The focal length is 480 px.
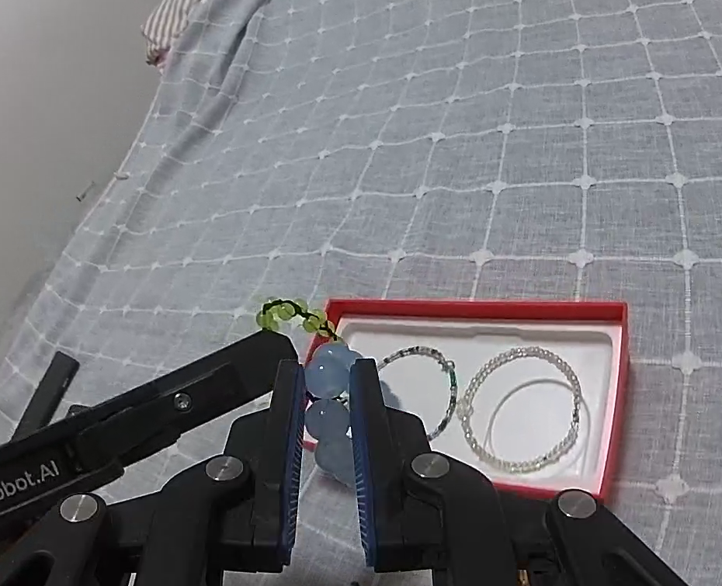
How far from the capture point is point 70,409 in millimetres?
485

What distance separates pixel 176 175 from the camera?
72.3 centimetres

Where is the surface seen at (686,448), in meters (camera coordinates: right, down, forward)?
(0.167, 0.083, 0.193)

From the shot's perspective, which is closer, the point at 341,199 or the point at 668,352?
the point at 668,352

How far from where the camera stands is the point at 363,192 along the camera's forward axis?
0.448 m

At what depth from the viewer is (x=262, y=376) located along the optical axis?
0.141 meters

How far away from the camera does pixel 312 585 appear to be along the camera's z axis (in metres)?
0.248

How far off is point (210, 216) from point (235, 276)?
14.9cm

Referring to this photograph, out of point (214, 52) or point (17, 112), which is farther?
point (17, 112)

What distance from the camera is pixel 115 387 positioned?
0.468 metres

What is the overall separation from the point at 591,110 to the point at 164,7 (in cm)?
102.7

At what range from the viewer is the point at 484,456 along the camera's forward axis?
220 millimetres

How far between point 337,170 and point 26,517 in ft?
1.493

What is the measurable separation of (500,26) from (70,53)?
5.520ft

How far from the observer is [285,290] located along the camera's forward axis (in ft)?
1.383

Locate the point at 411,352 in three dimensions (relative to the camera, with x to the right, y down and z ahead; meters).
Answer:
(0.029, 0.035, 0.275)

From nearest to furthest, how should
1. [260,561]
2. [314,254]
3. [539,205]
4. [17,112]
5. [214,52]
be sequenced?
[260,561], [539,205], [314,254], [214,52], [17,112]

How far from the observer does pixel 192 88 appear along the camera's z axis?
2.742 feet

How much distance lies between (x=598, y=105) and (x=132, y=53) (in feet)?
6.238

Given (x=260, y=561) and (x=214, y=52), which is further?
(x=214, y=52)

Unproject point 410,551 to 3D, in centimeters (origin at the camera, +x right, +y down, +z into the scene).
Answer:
(0.8, 4.0, 6.6)

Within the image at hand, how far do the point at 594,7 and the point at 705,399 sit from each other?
0.465 metres

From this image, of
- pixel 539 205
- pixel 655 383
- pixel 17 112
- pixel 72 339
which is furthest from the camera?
pixel 17 112
